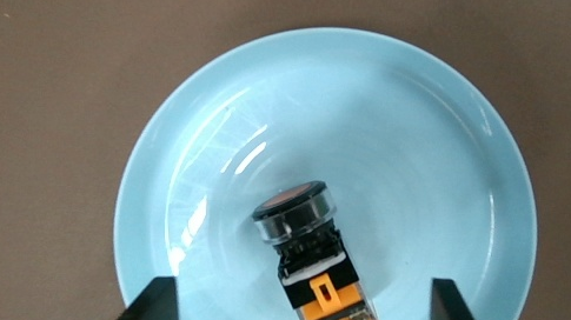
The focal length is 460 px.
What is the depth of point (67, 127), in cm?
21.1
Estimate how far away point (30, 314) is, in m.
0.217
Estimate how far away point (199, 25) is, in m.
0.209
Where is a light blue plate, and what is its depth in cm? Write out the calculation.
Pixel: (354, 111)
Endpoints: (115, 219), (535, 219)
Span in the image = 535 - 115 = 420 px
Real span ≈ 18.5 cm
Distance = focal length × real span / span in the image = 460 × 18.5 / 420 = 20.3 cm
